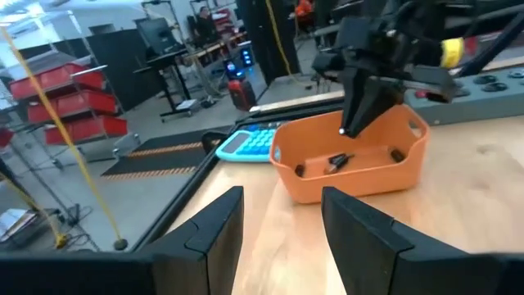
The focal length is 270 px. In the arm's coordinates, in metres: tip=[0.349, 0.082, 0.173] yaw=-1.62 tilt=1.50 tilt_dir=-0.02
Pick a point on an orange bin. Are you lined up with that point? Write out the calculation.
Orange bin: pixel (352, 160)
Going straight down, the gripper lands: below the image
Error right in the image ≈ 0.089 m
Error up in the image ≈ 0.305 m
Image right, in the arm's axes = (cos(yaw), sin(yaw)) = (cos(-1.62), sin(-1.62)) = (-0.049, -0.999)
Image up, in the arm's axes = (-sin(yaw), cos(yaw)) = (0.999, -0.049)
Move = error right × image right + error up × image up = 0.089 × (-0.049, -0.999) + 0.305 × (0.999, -0.049) = (0.300, -0.104) m
Target = tip + move = (0.349, 0.082) + (0.300, -0.104) = (0.649, -0.022) m
Distance to move = √(0.300² + (-0.104)²) = 0.318 m
Lined up (within 0.02 m)? 0.318 ≥ 0.02, so no
